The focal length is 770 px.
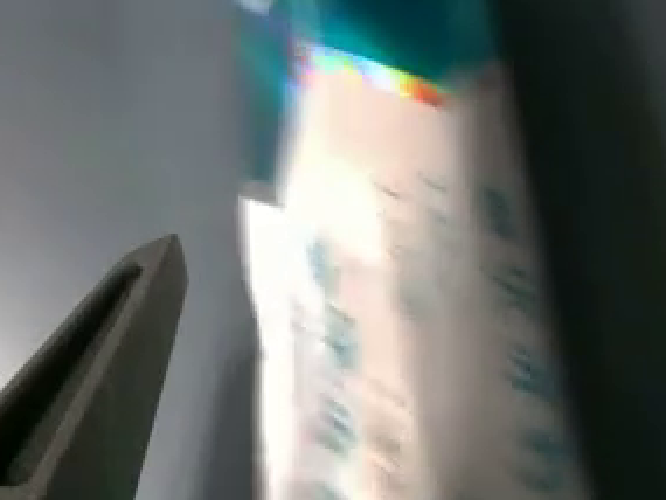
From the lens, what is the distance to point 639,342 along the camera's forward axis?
0.567 feet

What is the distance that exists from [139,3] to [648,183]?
0.133 metres

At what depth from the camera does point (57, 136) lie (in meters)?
0.176

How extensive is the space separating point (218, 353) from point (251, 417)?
0.049 feet

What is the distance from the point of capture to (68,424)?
0.086m

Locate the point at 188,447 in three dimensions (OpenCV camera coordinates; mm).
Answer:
(-28, 39, 152)

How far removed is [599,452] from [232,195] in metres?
0.098

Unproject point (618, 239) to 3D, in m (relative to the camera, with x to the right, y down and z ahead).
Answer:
(0.069, -0.002, 0.184)

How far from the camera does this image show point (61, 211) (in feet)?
0.553

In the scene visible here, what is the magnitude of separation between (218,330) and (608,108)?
0.382 ft

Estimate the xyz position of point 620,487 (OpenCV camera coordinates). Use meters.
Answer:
(0.061, 0.051, 0.158)

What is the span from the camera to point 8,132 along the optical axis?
17.5cm

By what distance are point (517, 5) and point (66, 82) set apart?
0.117m

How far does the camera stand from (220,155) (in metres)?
0.180

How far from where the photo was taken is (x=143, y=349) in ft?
0.348

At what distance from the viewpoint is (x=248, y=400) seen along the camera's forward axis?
15.8 centimetres

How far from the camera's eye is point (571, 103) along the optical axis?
0.199 m

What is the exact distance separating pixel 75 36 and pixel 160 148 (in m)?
0.035
